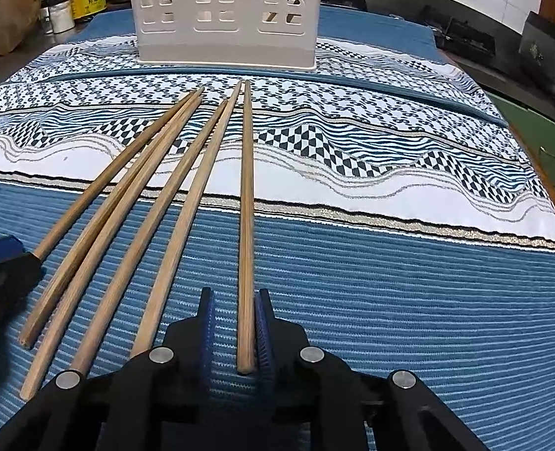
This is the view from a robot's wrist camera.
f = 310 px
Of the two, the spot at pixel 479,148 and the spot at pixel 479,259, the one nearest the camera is the spot at pixel 479,259.
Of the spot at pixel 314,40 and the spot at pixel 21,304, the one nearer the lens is the spot at pixel 21,304.
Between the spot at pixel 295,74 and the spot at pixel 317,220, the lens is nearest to the spot at pixel 317,220.
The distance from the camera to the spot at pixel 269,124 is 22 cm.
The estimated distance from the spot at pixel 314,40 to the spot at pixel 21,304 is 31 cm.
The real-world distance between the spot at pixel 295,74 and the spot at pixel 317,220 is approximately 17 cm.
